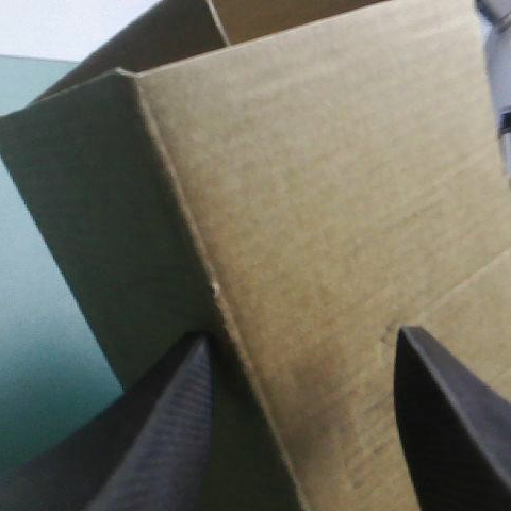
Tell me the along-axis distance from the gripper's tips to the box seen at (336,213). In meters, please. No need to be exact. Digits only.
0.02
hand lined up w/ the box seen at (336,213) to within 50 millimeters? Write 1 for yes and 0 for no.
1
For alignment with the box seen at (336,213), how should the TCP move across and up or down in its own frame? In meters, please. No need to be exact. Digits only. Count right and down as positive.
[0.01, -0.03]
